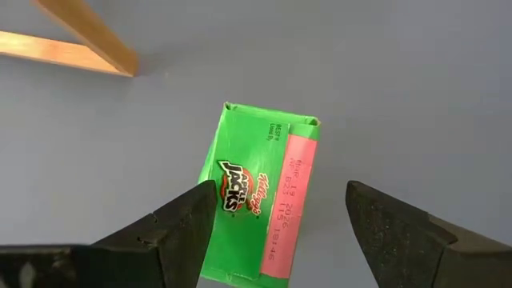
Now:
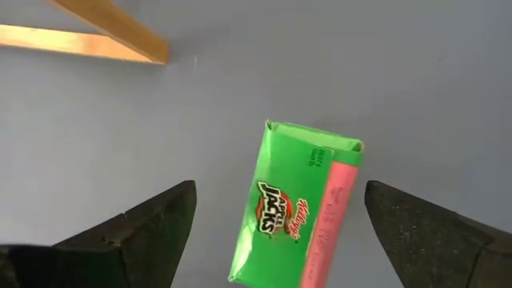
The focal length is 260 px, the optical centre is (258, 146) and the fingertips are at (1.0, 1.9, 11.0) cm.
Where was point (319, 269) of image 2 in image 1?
[282, 247]
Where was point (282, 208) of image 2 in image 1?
[244, 184]
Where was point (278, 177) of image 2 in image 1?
[240, 154]
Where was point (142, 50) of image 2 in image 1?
[111, 57]
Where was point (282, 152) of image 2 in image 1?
[241, 130]
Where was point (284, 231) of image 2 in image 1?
[246, 207]
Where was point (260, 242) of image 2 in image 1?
[224, 220]
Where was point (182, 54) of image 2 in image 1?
[152, 67]
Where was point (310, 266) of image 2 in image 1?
[271, 243]
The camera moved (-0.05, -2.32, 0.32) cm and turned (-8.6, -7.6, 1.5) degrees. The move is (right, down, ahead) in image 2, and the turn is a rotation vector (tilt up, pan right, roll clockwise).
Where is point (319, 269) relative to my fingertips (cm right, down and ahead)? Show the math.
Same point in image 1: (282, 247)
Lens distortion: small
Without the rotation = (282, 247) rotated by (8.6, 7.6, -1.5) degrees = (318, 205)
Shift in y = 205 - 269 = -64 px
Pixels from centre = 205 - 146 = 59 px
Depth = (focal length * move down - pixels from centre * move ahead) / shift = (260 * (-2.32) - 59 * 0.32) / (-64) = (-603.2 - 18.88) / (-64) = -622.08 / (-64) = 9.7 cm
Right of the camera = (x - centre x) * depth / focal length = (319 - 258) * 9.7 / 260 = 2.3 cm
Down from the camera = (y - centre y) * depth / focal length = (269 - 146) * 9.7 / 260 = 4.6 cm
Offset = (right, down, depth) - fingertips = (2.3, 4.6, 9.7) - (1.0, 1.9, 11.0) = (1.3, 2.7, -1.3) cm
Between the fingers? no
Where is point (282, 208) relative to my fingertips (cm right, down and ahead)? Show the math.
Same point in image 1: (244, 184)
Lens distortion: small
Without the rotation = (244, 184) rotated by (8.6, 7.6, -1.5) degrees = (279, 145)
Shift in y = 145 - 208 = -63 px
Pixels from centre = 145 - 146 = -1 px
Depth = (focal length * move down - pixels from centre * move ahead) / shift = (260 * (-2.32) - (-1) * 0.32) / (-63) = (-603.2 - (-0.32)) / (-63) = -602.88 / (-63) = 9.6 cm
Right of the camera = (x - centre x) * depth / focal length = (282 - 258) * 9.6 / 260 = 0.9 cm
Down from the camera = (y - centre y) * depth / focal length = (208 - 146) * 9.6 / 260 = 2.3 cm
Offset = (right, down, depth) - fingertips = (0.9, 2.3, 9.6) - (1.0, 1.9, 11.0) = (-0.1, 0.4, -1.4) cm
Between the fingers? yes
